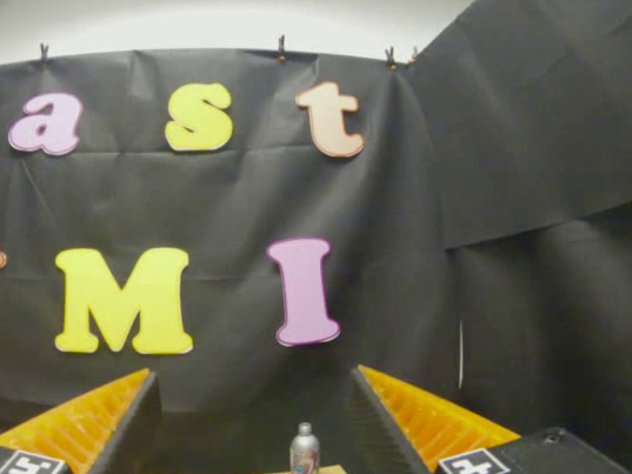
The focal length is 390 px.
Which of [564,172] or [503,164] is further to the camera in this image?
[503,164]

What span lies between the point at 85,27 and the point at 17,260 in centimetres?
128.4

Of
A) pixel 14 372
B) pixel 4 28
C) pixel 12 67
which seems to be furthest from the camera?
pixel 4 28

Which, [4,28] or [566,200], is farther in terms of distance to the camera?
[4,28]

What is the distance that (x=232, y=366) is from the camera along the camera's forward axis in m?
0.872

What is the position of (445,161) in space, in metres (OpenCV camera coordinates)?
(0.403, -0.253, 1.091)

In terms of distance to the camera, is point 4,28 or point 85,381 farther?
point 4,28

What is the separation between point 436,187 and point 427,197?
0.172 ft

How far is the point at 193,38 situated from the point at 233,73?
25.2cm

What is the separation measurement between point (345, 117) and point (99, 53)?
0.835 m

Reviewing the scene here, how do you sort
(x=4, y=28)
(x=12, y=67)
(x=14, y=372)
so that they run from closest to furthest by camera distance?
(x=14, y=372)
(x=12, y=67)
(x=4, y=28)

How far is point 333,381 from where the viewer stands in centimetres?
94.3

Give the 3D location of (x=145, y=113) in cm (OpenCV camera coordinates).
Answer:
(-47.9, -40.8, 95.4)

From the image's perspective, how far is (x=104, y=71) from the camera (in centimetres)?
93.1

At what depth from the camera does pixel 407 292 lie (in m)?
1.039

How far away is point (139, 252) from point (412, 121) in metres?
0.953

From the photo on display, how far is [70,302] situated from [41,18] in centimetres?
164.1

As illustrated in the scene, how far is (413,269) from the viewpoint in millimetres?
1056

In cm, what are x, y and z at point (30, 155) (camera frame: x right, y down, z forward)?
(-79.1, -26.1, 81.5)

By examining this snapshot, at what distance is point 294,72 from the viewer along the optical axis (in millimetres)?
1130

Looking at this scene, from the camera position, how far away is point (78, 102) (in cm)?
88.2

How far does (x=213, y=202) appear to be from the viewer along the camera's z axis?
961 millimetres

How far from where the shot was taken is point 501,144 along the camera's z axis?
879 mm
